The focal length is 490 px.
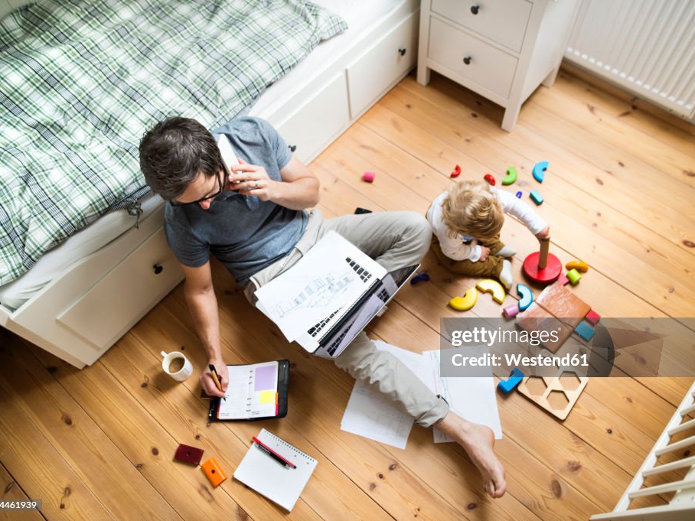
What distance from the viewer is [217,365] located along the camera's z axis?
1.49m

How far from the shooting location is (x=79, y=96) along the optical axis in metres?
1.46

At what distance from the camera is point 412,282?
1700 millimetres

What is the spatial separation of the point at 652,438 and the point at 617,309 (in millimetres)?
409

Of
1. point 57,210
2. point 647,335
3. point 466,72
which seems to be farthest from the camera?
point 466,72

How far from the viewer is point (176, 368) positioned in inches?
62.6

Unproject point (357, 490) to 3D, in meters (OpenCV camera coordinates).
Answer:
(0.03, 0.66, 1.40)

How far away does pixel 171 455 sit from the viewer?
149 centimetres

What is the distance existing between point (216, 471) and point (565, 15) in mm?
1912

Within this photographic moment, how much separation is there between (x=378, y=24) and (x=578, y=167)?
3.10 ft

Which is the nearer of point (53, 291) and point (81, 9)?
point (53, 291)

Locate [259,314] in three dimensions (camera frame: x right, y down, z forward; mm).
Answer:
(-303, 187, 1690)

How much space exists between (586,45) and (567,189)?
61 centimetres

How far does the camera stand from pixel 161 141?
113cm

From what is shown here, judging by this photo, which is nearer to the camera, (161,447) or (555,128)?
(161,447)

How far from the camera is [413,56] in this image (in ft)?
7.10

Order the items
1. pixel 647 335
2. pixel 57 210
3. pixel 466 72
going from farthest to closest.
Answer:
1. pixel 466 72
2. pixel 647 335
3. pixel 57 210

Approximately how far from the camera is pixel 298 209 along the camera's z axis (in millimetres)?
1484

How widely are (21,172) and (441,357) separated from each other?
51.4 inches

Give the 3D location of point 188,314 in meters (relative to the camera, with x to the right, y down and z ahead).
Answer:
(-0.55, 0.19, 1.71)

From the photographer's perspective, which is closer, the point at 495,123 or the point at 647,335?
the point at 647,335

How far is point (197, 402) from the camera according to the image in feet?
5.13

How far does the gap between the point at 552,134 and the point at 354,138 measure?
81 centimetres
